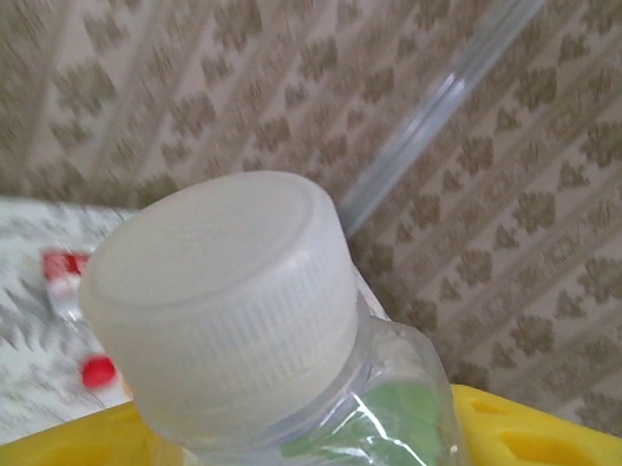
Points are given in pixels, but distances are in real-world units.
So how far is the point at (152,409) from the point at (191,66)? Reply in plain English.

Straight line: 56.6 cm.

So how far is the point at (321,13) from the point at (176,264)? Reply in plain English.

Straight line: 61.3 cm.

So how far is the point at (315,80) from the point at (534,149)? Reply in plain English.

Straight line: 36.2 cm.

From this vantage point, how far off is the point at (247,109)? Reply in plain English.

Roughly 66.0 cm from the viewpoint.

